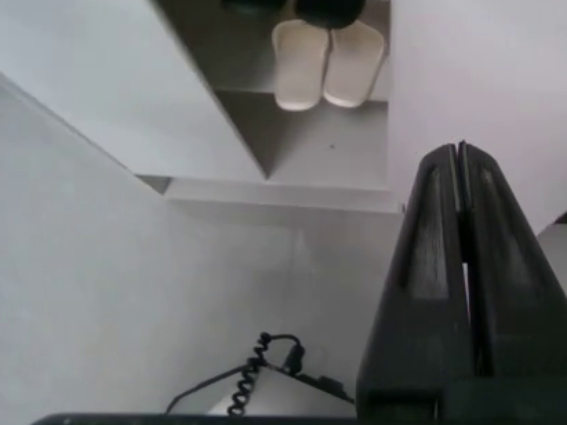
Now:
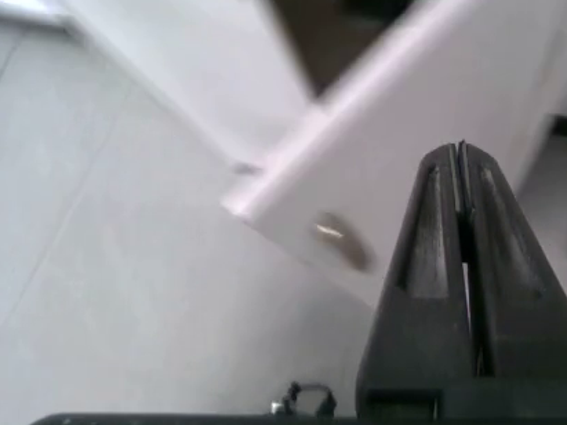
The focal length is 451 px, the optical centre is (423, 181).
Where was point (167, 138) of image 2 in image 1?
[55, 157]
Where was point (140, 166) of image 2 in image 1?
[26, 190]
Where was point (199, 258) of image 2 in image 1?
[109, 274]
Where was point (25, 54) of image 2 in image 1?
out of view
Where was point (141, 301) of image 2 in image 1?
[48, 328]
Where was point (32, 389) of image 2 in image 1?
out of view
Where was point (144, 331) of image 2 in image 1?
[56, 359]
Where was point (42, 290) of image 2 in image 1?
out of view
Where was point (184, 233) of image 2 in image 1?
[89, 251]
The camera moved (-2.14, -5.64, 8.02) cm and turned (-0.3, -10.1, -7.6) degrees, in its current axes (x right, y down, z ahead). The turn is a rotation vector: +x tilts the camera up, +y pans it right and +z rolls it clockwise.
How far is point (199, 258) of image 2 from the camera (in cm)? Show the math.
Match in image 1: (109, 274)
Lens distortion: small
Without the rotation = (109, 274) rotated by (0.3, 10.1, 7.6) degrees = (207, 229)
Disparity in y = 229 - 258 = -29 px
Pixels from centre = 229 - 181 = 48 px
Depth = (focal length * move down - pixels from centre * move ahead) / disparity = (451 * (-5.64) - 48 * 8.02) / (-29) = (-2543.64 - 384.96) / (-29) = -2928.6 / (-29) = 101.0 cm
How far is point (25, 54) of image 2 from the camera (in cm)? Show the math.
Match in image 1: out of view, so can't triangulate
Depth by eye: about 123.3 cm
